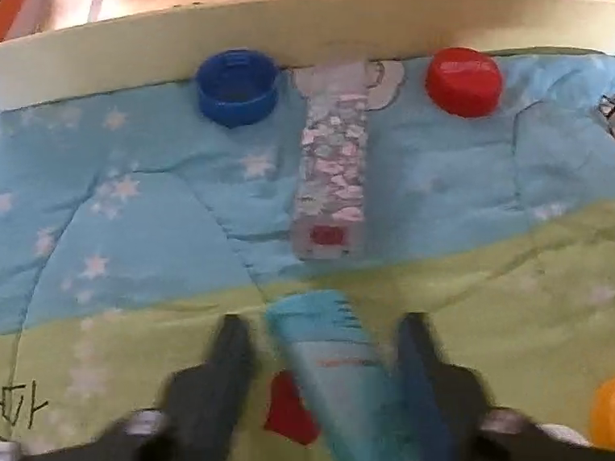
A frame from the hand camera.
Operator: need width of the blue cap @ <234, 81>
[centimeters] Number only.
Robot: 2.9
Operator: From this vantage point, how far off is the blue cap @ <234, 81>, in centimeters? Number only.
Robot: 17.4
